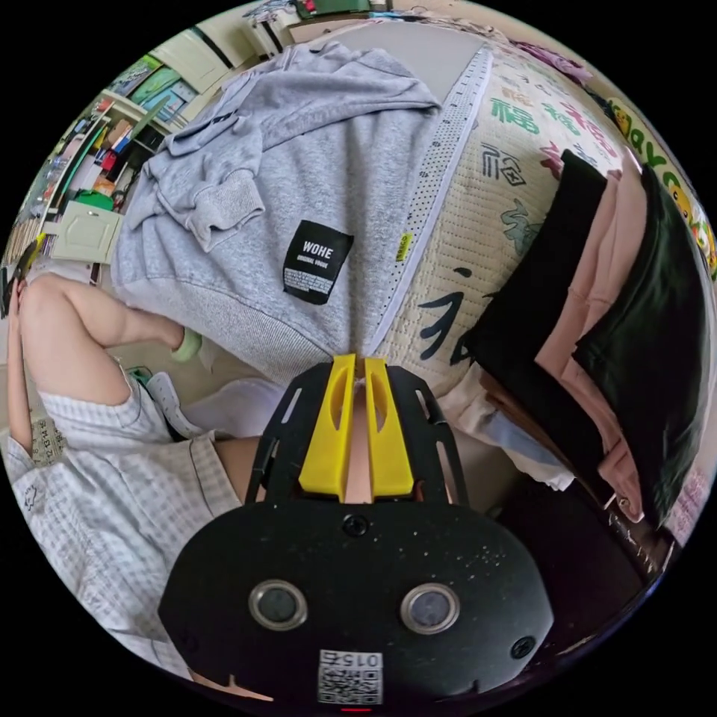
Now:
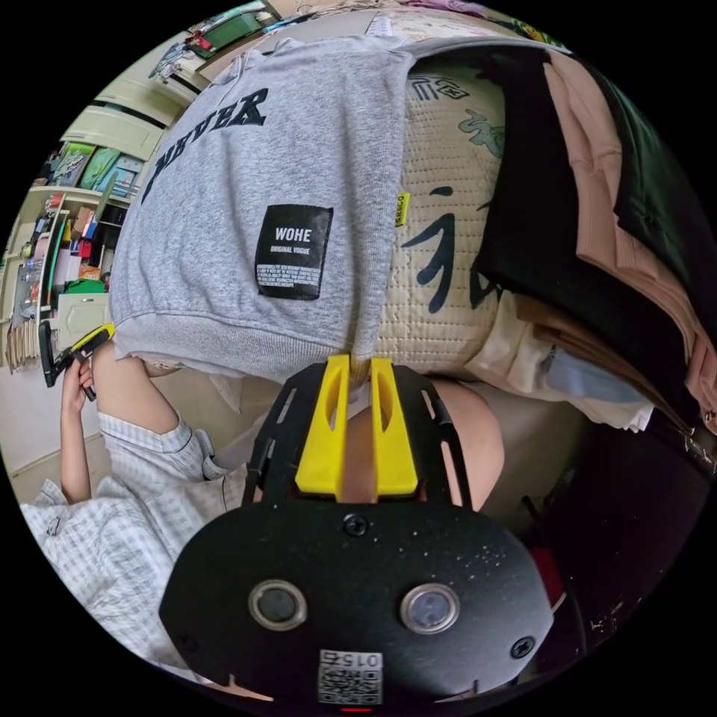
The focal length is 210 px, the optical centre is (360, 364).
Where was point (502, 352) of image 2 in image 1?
[459, 401]
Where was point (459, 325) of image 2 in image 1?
[437, 372]
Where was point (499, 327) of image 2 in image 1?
[463, 384]
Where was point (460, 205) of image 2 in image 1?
[471, 288]
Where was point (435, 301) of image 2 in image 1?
[426, 352]
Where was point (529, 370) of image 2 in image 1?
[474, 418]
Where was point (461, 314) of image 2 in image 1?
[441, 366]
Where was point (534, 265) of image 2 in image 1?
[502, 355]
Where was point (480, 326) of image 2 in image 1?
[450, 378]
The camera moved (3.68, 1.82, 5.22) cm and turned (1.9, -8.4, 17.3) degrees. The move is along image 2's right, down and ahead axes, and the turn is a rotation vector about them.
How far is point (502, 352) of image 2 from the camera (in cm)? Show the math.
In image 1: (459, 401)
Lens distortion: too large to triangulate
Estimated depth ≈ 15.6 cm
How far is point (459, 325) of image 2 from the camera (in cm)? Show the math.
In image 1: (437, 372)
Lens distortion: too large to triangulate
Estimated depth ≈ 15.9 cm
